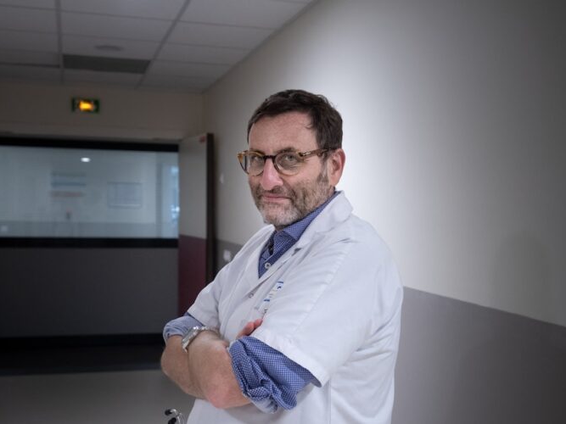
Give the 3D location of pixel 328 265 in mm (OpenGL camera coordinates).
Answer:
(87, -102, -1293)

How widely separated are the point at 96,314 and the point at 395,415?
16.4 feet

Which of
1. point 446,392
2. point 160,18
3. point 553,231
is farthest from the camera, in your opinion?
point 160,18

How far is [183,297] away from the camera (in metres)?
6.40

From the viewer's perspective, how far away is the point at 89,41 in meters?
4.58

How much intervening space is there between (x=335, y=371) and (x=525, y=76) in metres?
1.11

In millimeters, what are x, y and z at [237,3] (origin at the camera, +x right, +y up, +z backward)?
(-245, 1115, -3667)

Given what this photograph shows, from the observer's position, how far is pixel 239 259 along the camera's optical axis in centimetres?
172

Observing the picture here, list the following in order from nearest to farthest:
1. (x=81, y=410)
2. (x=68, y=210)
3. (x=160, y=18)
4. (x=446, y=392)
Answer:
(x=446, y=392)
(x=160, y=18)
(x=81, y=410)
(x=68, y=210)

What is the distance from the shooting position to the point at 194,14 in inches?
153

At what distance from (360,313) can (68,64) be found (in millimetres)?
4613

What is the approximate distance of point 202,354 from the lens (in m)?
1.38

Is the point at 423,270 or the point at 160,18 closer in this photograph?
the point at 423,270

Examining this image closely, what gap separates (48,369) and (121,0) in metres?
3.62

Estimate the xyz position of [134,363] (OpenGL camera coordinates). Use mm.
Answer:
(-1355, -1382, -6258)

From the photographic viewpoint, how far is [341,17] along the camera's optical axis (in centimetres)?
327

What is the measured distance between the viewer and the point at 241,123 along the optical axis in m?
5.04

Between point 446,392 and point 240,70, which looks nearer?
point 446,392

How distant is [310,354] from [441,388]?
1.30 meters

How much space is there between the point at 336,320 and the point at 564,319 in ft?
2.71

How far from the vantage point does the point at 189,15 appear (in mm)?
3898

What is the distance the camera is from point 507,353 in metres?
1.99

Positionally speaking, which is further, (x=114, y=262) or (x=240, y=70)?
(x=114, y=262)
